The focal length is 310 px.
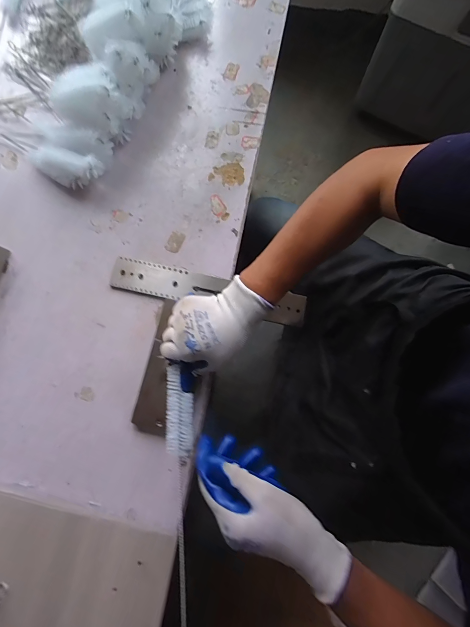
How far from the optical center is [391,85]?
1.091 metres

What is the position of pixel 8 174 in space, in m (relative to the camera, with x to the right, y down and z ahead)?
(-0.387, -0.237, 0.480)

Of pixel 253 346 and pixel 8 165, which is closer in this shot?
pixel 8 165

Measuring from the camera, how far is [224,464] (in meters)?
0.339

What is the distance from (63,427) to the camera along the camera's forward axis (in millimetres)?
426

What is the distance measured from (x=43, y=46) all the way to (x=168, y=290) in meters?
0.567

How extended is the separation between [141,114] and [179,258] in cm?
27.8

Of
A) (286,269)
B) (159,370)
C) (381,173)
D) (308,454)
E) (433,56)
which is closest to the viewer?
(381,173)

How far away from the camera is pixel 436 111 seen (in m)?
1.108

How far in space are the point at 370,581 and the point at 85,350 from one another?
1.431ft

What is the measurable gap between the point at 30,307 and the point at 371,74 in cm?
134.5

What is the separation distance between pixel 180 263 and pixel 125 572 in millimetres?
403

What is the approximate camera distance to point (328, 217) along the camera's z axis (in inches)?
14.15

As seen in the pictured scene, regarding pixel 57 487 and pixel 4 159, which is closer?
pixel 57 487

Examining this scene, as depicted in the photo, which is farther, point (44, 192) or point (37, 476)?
point (44, 192)

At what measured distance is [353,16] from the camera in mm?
1265

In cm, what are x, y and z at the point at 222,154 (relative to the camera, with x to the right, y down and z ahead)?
(-2.4, -28.2, 51.7)

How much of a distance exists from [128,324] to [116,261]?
0.332ft

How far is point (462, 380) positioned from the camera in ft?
0.825

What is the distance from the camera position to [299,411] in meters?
0.545

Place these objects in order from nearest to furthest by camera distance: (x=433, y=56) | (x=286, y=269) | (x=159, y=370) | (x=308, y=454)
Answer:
(x=286, y=269)
(x=159, y=370)
(x=308, y=454)
(x=433, y=56)

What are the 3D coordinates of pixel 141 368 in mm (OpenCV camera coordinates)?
(-140, 79, 447)

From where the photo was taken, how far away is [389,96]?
112.9 cm
